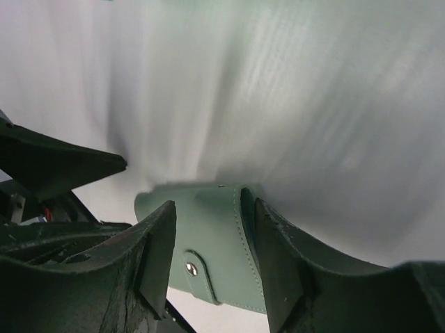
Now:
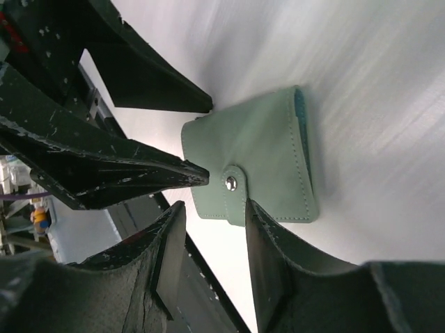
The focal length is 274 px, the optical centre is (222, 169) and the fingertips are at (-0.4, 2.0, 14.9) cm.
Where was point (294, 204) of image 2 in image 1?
[252, 295]
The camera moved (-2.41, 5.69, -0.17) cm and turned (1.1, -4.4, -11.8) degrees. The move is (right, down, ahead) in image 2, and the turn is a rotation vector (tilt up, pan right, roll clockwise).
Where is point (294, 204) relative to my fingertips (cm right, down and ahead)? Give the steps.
Match in image 1: (252, 295)
Lens distortion: small
With the camera's turn undone = (252, 295) rotated by (-1.1, 4.4, 11.8) degrees = (246, 308)
Parallax in y = 308 - 204 = 104 px
Pixels from centre = 308 - 169 = 139 px
Depth = (focal length * move down - pixels from centre * move ahead) / parallax = (274 * 5.69 - 139 * (-0.17)) / 104 = (1559.06 - (-23.63)) / 104 = 1582.69 / 104 = 15.2 cm
Right of the camera = (x - centre x) * depth / focal length = (294 - 222) * 15.2 / 274 = 4.0 cm
Down from the camera = (y - centre y) * depth / focal length = (204 - 169) * 15.2 / 274 = 1.9 cm
From the fingertips = (right, down, depth) - fingertips = (4.0, 1.9, 15.2) - (-0.4, 2.0, 14.9) = (4.4, -0.1, 0.3) cm
Would closing now pinch that exact spot? maybe
